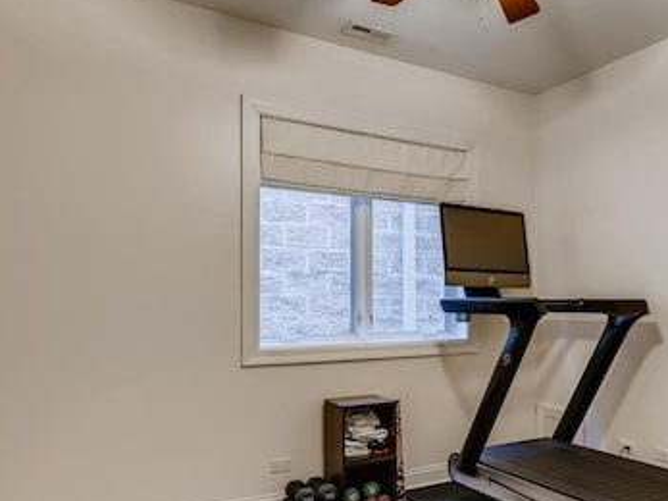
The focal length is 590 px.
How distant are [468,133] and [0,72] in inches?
105

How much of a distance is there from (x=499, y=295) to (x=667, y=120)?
1483 mm

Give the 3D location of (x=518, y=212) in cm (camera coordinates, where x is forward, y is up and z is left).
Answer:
(405, 26, -132)

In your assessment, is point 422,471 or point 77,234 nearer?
point 77,234

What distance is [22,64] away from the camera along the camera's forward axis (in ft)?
10.1

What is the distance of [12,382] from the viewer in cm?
291

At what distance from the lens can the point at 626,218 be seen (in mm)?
3553

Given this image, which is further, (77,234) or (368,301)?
(368,301)

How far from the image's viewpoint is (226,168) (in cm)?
341

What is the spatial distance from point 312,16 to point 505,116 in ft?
5.39

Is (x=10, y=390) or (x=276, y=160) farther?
(x=276, y=160)

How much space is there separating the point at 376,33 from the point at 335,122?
21.9 inches

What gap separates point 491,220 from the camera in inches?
148

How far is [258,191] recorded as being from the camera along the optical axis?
3.47 meters

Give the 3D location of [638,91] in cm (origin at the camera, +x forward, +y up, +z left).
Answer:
(354, 100, -192)

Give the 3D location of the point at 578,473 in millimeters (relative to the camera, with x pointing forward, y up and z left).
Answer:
(2907, -1201, -1318)

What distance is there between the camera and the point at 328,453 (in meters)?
3.43

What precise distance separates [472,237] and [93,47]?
2.26 meters

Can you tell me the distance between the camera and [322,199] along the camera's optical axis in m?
3.74

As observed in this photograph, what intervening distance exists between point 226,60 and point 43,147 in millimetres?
1036

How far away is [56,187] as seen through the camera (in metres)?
3.08
